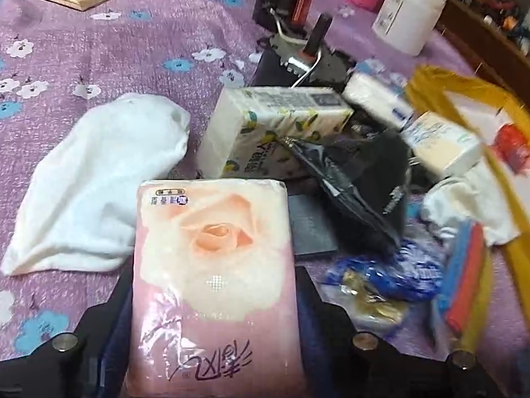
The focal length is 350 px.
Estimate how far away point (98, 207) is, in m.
0.143
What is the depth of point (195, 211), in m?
0.120
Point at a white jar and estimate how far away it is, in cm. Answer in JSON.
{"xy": [411, 8], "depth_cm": 37.8}
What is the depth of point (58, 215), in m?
0.141
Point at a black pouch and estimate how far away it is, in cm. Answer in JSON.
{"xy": [361, 175], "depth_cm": 14.9}
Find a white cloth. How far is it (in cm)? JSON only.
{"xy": [74, 221], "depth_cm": 14.0}
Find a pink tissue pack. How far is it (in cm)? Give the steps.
Position in the image: (215, 307)
Edge pixels: (133, 287), (295, 290)
Apparent size = √((295 - 133)² + (290 - 287)²) = 162 px
Physical size ≈ 5.1 cm
Distance from the camera = focal length × physical size / apparent size = 350 × 5.1 / 162 = 11.0 cm
